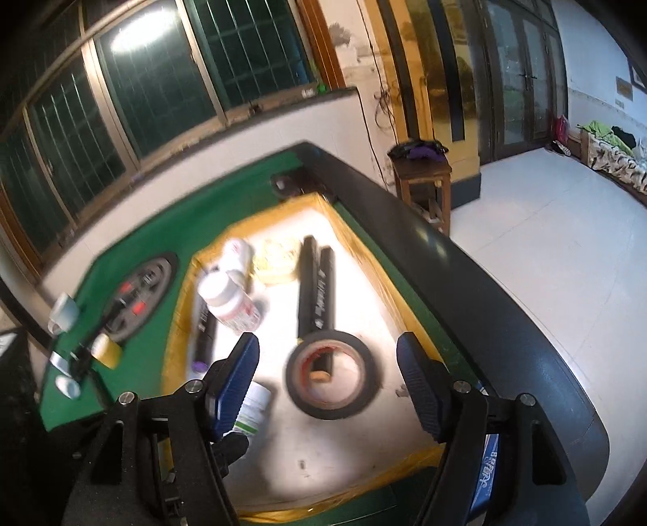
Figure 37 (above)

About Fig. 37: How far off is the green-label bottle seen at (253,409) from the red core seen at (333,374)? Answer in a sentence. Measured point to point, the red core seen at (333,374) and the green-label bottle seen at (253,409) are 2.5 inches apart.
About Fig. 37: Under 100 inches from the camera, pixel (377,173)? Yes.
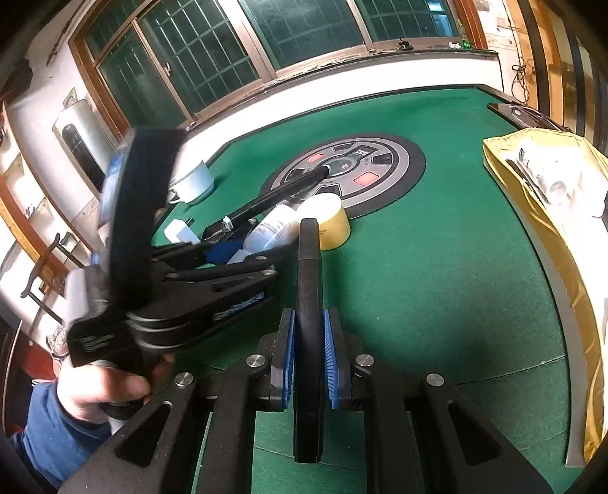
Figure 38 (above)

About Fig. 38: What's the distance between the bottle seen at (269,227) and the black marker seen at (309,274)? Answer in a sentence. The bottle seen at (269,227) and the black marker seen at (309,274) sit about 3.2 inches from each other.
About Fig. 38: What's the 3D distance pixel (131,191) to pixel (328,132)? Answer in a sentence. The distance from pixel (131,191) to pixel (328,132) is 16.0 inches.
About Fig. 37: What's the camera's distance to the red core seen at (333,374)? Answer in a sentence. Seen from the camera, the red core seen at (333,374) lies at a depth of 6.9 inches.
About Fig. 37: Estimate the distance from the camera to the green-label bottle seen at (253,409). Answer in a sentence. The image puts the green-label bottle seen at (253,409) at a depth of 5.9 inches.
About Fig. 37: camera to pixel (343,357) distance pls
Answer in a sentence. The range from the camera to pixel (343,357) is 7.2 inches.
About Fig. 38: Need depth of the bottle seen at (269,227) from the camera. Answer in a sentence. The range from the camera to the bottle seen at (269,227) is 7.5 inches.
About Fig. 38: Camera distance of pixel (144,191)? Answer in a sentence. Along the camera's viewing axis, pixel (144,191) is 3.0 inches out.
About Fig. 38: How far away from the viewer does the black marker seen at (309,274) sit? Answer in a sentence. By my estimate, the black marker seen at (309,274) is 4.9 inches from the camera.
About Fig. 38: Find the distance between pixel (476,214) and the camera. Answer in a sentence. Pixel (476,214) has a depth from the camera of 6.2 inches.
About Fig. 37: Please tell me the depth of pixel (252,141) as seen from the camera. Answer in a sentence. The estimated depth of pixel (252,141) from the camera is 46.5 inches.
